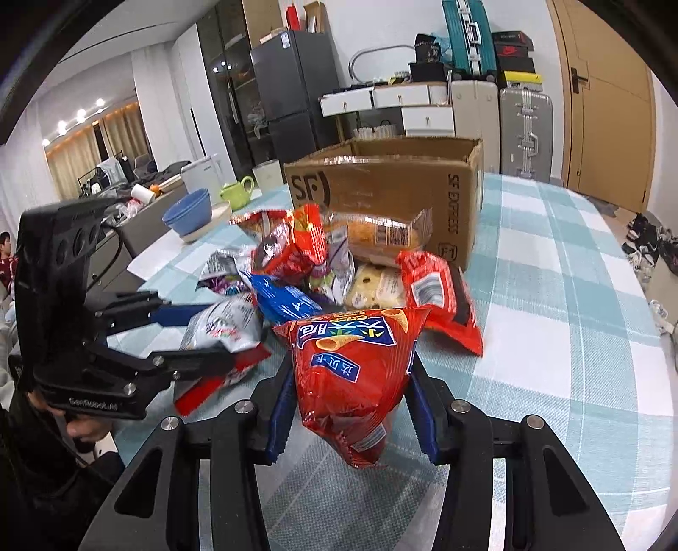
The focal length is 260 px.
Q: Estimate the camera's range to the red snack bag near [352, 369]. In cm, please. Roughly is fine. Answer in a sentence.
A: In camera coordinates, the red snack bag near [352, 369] has a depth of 9 cm.
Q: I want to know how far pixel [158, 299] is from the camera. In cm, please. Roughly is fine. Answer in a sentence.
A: The depth of pixel [158, 299] is 17 cm.
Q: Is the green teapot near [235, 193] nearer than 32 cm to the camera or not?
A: No
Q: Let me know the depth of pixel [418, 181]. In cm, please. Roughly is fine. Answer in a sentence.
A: From the lens, pixel [418, 181] is about 19 cm away.
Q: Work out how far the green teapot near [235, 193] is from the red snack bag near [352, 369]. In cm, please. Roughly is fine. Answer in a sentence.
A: A straight line from the green teapot near [235, 193] to the red snack bag near [352, 369] would be 89 cm long.
